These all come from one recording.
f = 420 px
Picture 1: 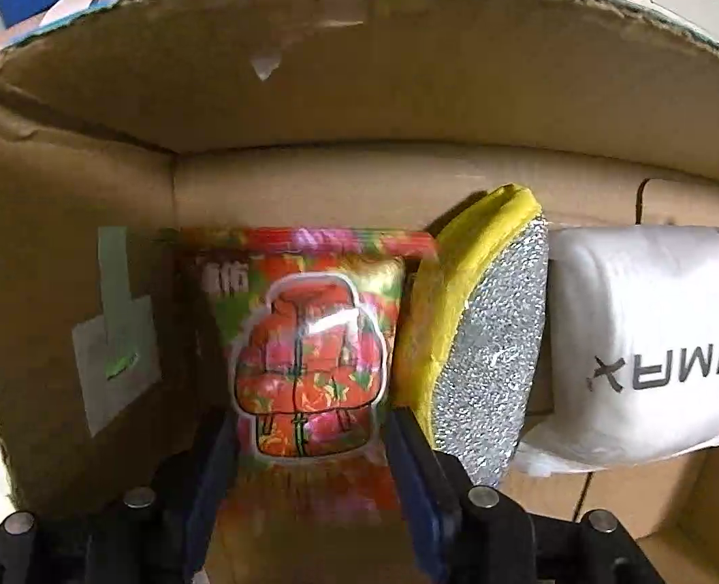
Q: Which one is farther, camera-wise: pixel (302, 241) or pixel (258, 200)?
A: Farther: pixel (258, 200)
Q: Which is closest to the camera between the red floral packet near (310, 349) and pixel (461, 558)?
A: Pixel (461, 558).
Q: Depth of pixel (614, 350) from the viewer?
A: I'd say 11.9 cm.
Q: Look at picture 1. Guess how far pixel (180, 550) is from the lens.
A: 5.8 cm from the camera.
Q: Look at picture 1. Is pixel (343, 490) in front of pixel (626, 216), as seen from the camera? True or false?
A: True.
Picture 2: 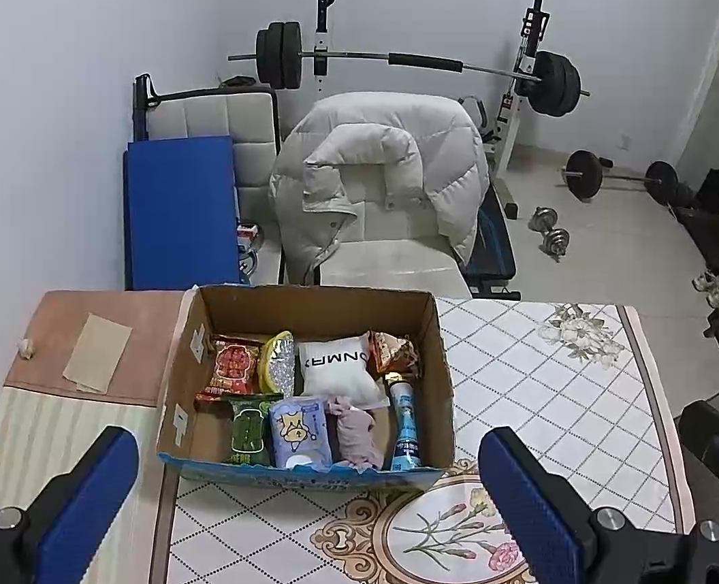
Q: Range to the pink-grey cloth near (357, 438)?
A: It's about 51.5 cm away.
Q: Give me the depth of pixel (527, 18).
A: Roughly 160.9 cm from the viewpoint.
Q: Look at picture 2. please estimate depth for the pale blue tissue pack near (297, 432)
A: The camera is 52.2 cm from the pale blue tissue pack near (297, 432).
